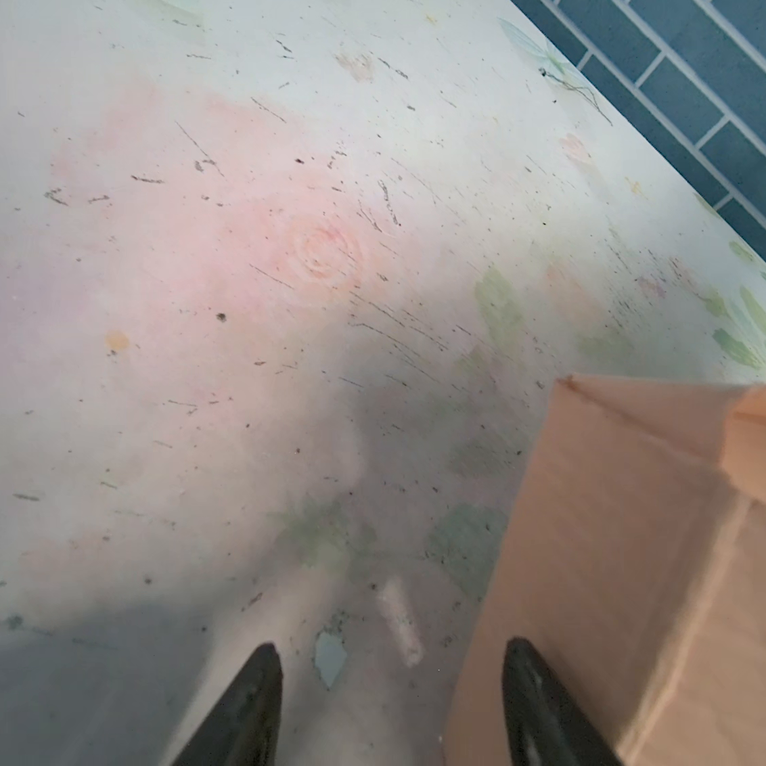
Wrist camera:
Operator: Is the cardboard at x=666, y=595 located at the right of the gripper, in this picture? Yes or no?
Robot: Yes
